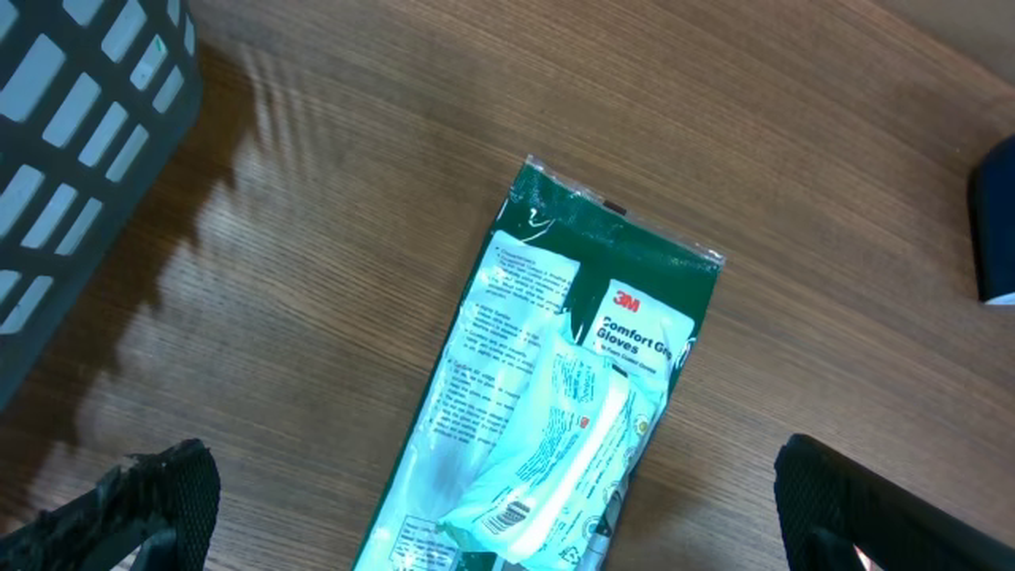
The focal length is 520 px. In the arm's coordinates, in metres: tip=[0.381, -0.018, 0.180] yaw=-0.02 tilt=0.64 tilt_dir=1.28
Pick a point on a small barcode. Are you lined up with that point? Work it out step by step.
Small barcode: at (513, 516)
Where the gripper would land if lowered vertically: (438, 402)
Error right in the image ≈ 0.034 m
Error up in the image ≈ -0.050 m
Image right, in the arm's axes = (cos(yaw), sin(yaw)) = (cos(-0.02), sin(-0.02)) = (1.000, -0.020)
Image up, in the arm's axes = (-sin(yaw), cos(yaw)) = (0.020, 1.000)
Move = error right · image right + error up · image up = 0.034 · (1.000, -0.020) + (-0.050) · (0.020, 1.000) = (0.033, -0.051) m
New position = tip + move = (0.381, -0.018) + (0.033, -0.051) = (0.414, -0.069) m
Length of the move = √(0.033² + (-0.051)²) = 0.061 m
Lined up (within 0.02 m)? 0.061 ≥ 0.02, so no
